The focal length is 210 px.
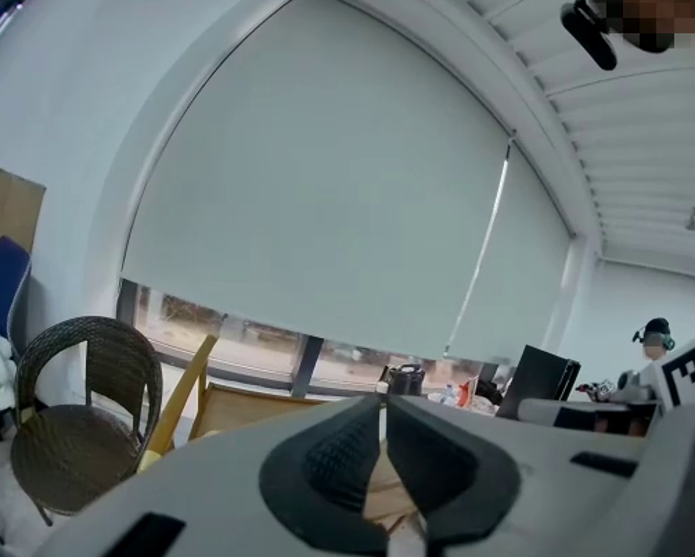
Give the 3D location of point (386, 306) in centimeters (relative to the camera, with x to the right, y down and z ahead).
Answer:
(19.6, 14.3, 102.9)

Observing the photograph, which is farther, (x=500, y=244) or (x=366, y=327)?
(x=500, y=244)

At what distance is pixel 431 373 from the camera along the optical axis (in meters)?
1.618

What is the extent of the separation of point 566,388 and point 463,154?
6.603ft

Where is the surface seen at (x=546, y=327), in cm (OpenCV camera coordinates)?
(238.3, 56.8, 181.9)

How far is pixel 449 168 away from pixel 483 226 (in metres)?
0.457

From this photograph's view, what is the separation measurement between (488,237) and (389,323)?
918 mm

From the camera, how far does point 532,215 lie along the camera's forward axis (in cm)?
141.8

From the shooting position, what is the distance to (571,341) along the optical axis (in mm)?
1599

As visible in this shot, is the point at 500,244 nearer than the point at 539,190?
Yes

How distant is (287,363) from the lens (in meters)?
1.137

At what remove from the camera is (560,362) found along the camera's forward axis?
3.145 feet

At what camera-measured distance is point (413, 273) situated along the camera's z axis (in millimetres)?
1056

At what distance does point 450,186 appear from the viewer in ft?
3.516

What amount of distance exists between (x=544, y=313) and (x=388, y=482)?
8.458 feet

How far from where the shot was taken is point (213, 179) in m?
0.732

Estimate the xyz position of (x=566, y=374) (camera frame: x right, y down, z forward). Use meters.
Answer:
(1.793, 0.784, 1.062)

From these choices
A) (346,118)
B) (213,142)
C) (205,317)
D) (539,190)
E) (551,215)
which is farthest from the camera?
(551,215)

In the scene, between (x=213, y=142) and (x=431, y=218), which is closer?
(x=213, y=142)

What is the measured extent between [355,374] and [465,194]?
4.502 feet

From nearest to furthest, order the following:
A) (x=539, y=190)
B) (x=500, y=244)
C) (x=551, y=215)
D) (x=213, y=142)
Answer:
1. (x=213, y=142)
2. (x=500, y=244)
3. (x=539, y=190)
4. (x=551, y=215)

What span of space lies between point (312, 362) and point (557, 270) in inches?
110.25

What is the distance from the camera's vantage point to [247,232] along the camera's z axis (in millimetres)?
798
